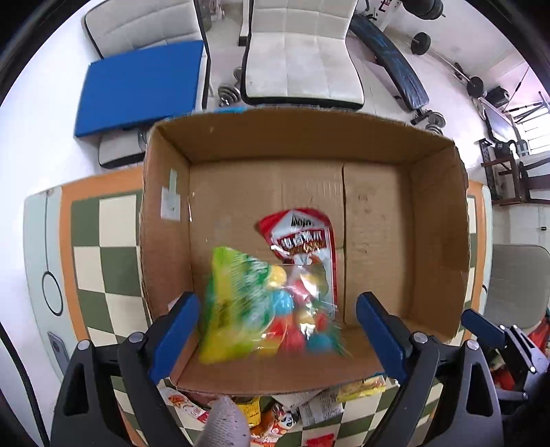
(1) Is there an open cardboard box in this image? (yes/no)
Solution: yes
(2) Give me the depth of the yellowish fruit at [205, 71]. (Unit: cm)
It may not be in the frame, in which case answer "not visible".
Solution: not visible
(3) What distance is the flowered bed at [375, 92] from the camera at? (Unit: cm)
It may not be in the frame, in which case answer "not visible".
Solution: not visible
